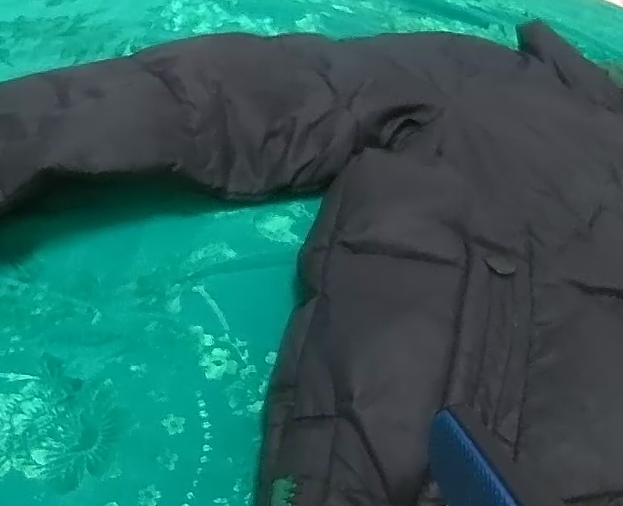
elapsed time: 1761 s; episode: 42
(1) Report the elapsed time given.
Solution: 1761 s
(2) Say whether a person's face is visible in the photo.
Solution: No, there isn't one.
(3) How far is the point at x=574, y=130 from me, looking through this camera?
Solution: 33 cm
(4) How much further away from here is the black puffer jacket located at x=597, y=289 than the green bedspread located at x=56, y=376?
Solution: 5 cm
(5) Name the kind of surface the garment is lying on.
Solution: A green floral cloth
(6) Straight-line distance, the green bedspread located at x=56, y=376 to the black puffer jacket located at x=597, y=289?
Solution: 23 cm
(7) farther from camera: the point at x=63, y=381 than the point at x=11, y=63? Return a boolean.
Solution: false
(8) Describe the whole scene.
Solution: A dark, padded jacket lies spread out on a shiny green cloth with a floral pattern. One sleeve stretches out to the left. A blue and black object, probably part of the gripper, pokes in at the bottom right.
